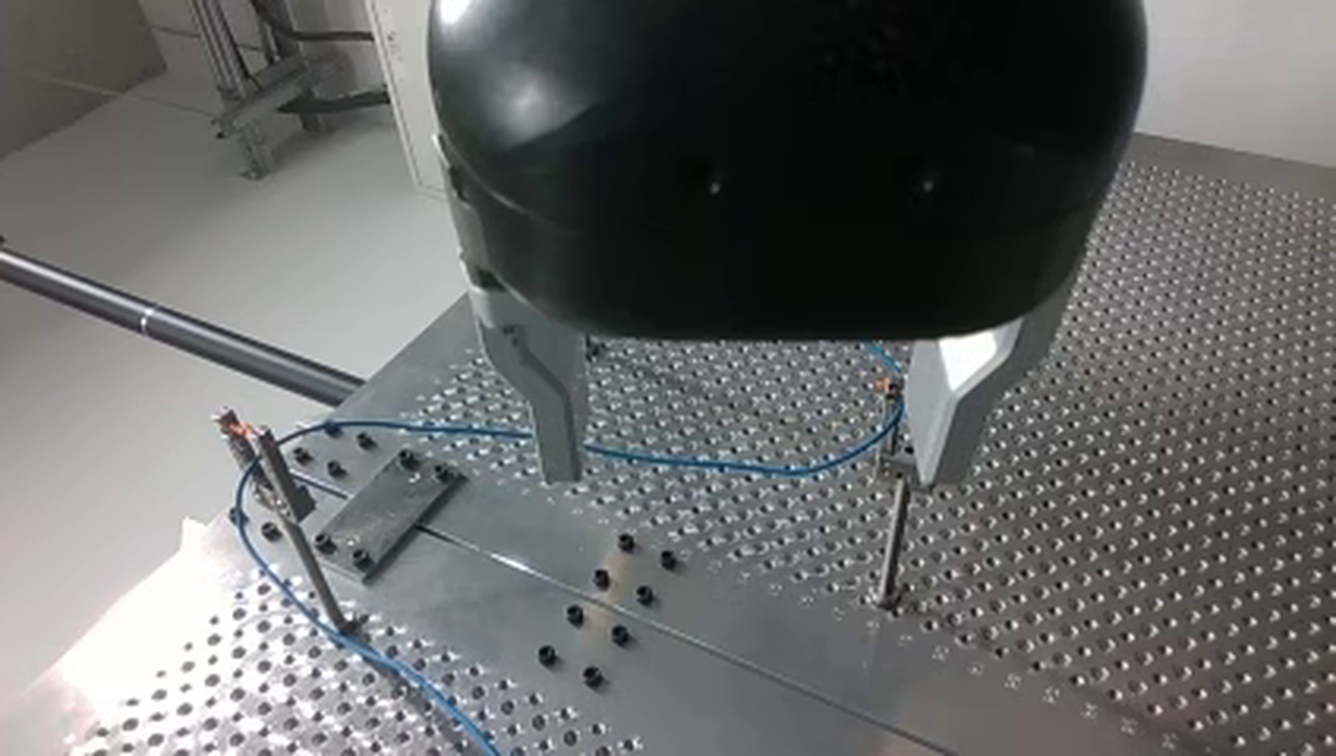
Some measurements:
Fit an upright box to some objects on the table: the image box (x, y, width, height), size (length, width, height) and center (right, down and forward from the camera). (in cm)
- metal post: [873, 476, 38, 135]; [1.8, 1.0, 9.3]; [12.8, 9.5, 53.3] cm

